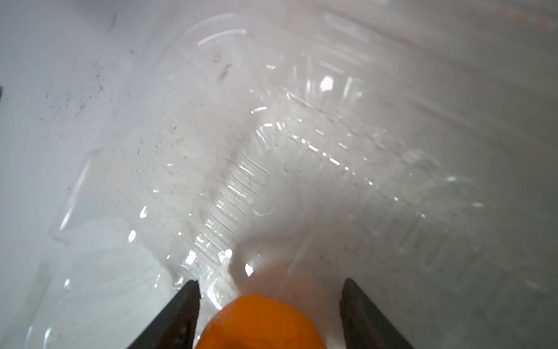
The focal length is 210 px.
Q1. Please tell me the depth of point (375, 277) as seen from the camera.
[1] 2.3 centimeters
[2] 1.1 centimeters
[3] 4.7 centimeters
[4] 9.9 centimeters
A1. [4]

Q2. How far is point (320, 18) from where the picture was taken?
[1] 10.9 centimeters
[2] 6.7 centimeters
[3] 17.7 centimeters
[4] 28.8 centimeters
A2. [1]

Q3. camera to point (27, 65) distance pls
[1] 15.8 centimeters
[2] 5.7 centimeters
[3] 9.5 centimeters
[4] 3.5 centimeters
A3. [1]

Q4. Work out how far point (227, 270) is from point (27, 65).
[1] 22.2 centimeters
[2] 11.2 centimeters
A4. [1]

Q5. I'd like to know which is nearer the camera: point (198, 190) or point (217, 337).
[1] point (198, 190)
[2] point (217, 337)
A5. [2]

Q6. how far away is point (227, 270) from the camera in this shot
[1] 7.8 centimeters
[2] 11.4 centimeters
A6. [2]

Q7. Estimate depth: point (324, 201).
[1] 3.0 centimeters
[2] 1.6 centimeters
[3] 10.5 centimeters
[4] 5.6 centimeters
A7. [3]

